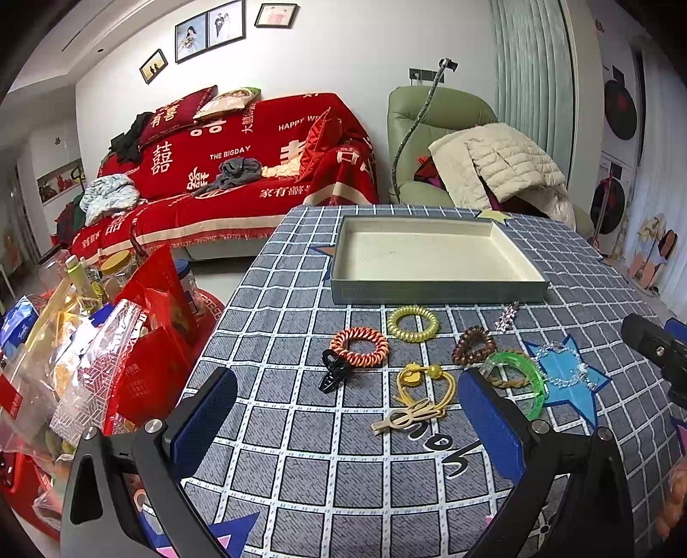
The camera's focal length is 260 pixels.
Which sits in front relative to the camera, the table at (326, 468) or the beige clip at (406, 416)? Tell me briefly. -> The table sits closer.
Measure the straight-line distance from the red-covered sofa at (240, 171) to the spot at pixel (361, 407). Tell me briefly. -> My estimate is 1.483 meters.
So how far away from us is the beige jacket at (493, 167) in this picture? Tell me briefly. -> Maybe 0.705 meters.
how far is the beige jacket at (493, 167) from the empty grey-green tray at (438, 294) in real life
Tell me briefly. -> They're about 0.692 meters apart.
